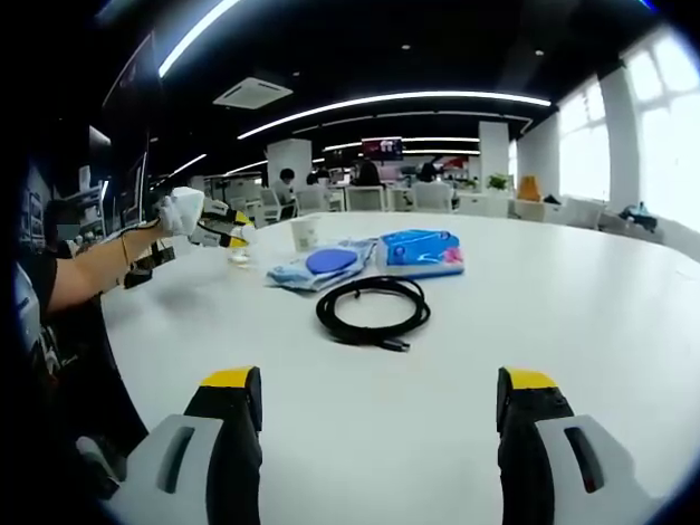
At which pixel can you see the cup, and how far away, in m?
[305,231], 0.511 m

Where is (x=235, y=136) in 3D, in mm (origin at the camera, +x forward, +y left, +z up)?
(4217, 2593, 2740)

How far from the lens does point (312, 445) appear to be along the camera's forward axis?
0.397ft

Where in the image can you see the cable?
(373, 311)

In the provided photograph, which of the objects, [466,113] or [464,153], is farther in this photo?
[464,153]

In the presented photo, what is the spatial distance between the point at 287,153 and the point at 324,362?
5411mm

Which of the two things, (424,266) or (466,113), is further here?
(466,113)

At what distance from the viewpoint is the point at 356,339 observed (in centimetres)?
22.9

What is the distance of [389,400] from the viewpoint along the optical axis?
0.155 metres

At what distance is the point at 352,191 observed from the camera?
2.868 m

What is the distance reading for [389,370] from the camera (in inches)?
7.34

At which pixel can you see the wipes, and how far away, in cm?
[323, 264], 42.4 cm

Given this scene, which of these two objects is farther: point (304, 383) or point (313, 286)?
point (313, 286)

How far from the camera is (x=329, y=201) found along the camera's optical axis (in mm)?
3599

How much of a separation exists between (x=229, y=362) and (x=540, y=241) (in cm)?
75.8

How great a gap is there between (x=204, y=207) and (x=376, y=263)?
1.146 ft

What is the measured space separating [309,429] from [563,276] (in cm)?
45.7

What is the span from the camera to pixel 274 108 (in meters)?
3.629

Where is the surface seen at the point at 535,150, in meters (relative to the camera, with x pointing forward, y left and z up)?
(3.049, -3.431, 2.174)

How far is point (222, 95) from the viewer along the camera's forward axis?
262.6cm
